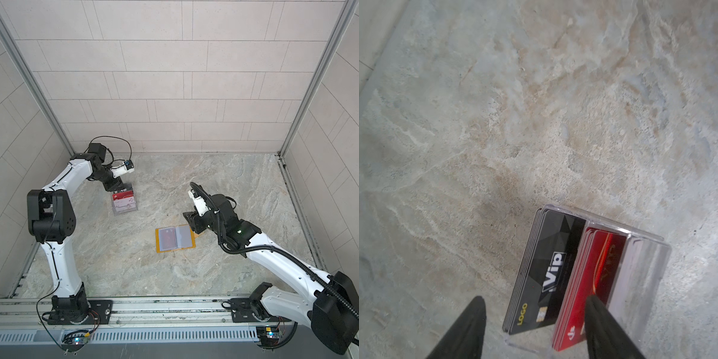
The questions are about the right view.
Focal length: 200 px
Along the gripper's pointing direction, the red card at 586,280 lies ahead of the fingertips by 1.7 in.
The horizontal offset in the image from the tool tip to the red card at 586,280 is 1.6 in to the right.
